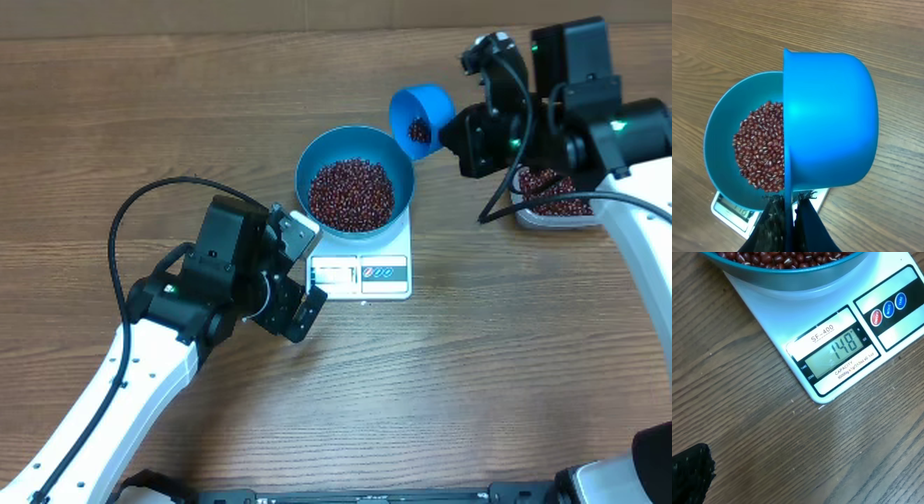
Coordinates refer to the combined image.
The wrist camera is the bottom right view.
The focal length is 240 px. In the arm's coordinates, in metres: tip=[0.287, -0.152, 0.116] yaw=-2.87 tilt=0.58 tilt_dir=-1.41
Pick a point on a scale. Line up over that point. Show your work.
Scale: at (842, 352)
Where the gripper would land: (817, 426)
Error right in the image ≈ 0.020 m
Error up in the image ≈ 0.066 m
Image right, in the arm's axes = (cos(yaw), sin(yaw)) = (cos(-2.87), sin(-2.87)) = (-0.963, -0.268)
Image up, in the arm's axes = (-sin(yaw), cos(yaw)) = (0.268, -0.963)
Move = error right × image right + error up × image up = 0.020 × (-0.963, -0.268) + 0.066 × (0.268, -0.963) = (-0.002, -0.069) m
Goal = tip + move = (0.287, -0.152) + (-0.002, -0.069) = (0.285, -0.221) m
Length of the move = √((-0.002)² + (-0.069)²) = 0.069 m
Lined up to begin with (within 0.02 m)? 0.069 ≥ 0.02, so no
